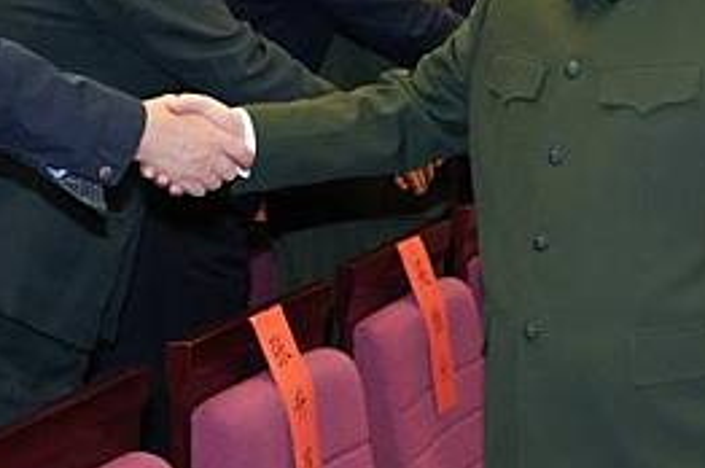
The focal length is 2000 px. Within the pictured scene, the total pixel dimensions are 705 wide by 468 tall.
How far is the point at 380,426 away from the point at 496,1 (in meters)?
0.99

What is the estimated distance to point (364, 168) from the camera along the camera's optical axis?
9.35ft

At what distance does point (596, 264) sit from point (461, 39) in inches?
19.9

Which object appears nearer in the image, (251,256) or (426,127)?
(426,127)

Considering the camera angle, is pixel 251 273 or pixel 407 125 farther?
pixel 251 273

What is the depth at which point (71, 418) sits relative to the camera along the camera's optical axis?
2.38 metres

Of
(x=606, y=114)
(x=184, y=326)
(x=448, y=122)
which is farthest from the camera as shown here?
(x=184, y=326)

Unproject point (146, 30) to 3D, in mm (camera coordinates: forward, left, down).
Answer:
(3154, 322, -319)

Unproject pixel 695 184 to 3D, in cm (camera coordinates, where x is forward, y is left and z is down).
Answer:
(236, -41, -6)

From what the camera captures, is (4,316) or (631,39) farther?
(4,316)

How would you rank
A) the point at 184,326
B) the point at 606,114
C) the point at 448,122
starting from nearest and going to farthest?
1. the point at 606,114
2. the point at 448,122
3. the point at 184,326

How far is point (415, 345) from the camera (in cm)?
344

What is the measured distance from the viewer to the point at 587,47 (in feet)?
7.97

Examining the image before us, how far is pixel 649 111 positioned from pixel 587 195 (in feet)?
0.41

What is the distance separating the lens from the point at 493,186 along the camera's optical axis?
254 cm

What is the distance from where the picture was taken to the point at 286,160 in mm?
2863

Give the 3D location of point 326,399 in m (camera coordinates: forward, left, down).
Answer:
(2.99, 0.04, 0.24)

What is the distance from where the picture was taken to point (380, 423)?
11.1 ft

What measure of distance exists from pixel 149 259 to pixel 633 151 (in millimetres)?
1430

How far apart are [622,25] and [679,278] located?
0.32 meters

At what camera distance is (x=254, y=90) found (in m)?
3.21

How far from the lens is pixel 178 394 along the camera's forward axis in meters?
2.74

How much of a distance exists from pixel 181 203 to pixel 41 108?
94cm
